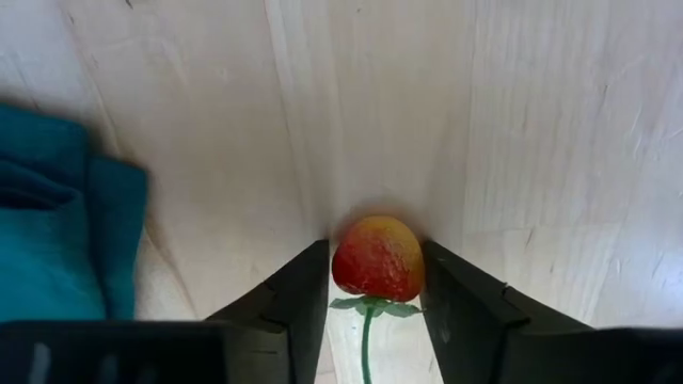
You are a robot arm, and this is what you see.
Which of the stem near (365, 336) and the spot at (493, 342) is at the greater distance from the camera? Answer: stem near (365, 336)
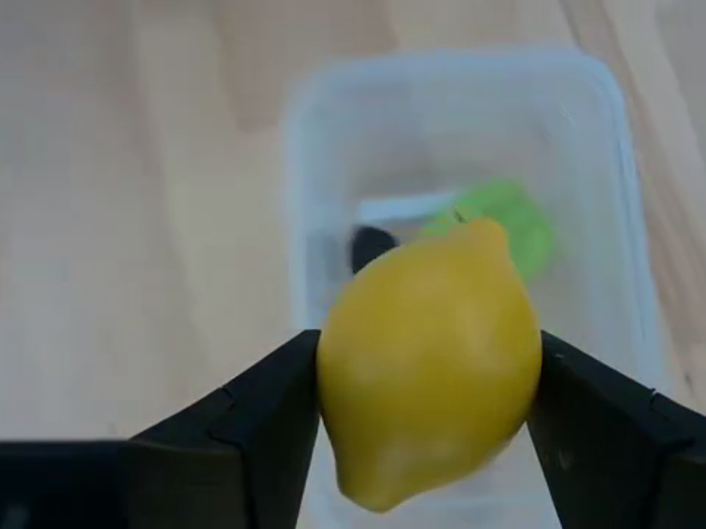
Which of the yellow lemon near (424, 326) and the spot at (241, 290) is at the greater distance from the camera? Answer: spot at (241, 290)
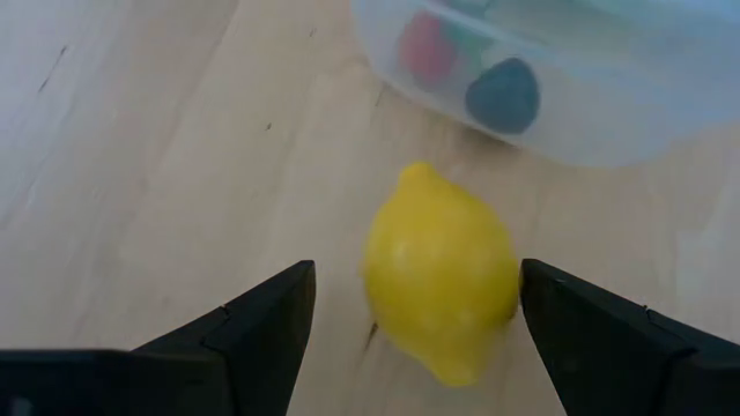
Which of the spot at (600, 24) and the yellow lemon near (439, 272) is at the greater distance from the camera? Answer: spot at (600, 24)
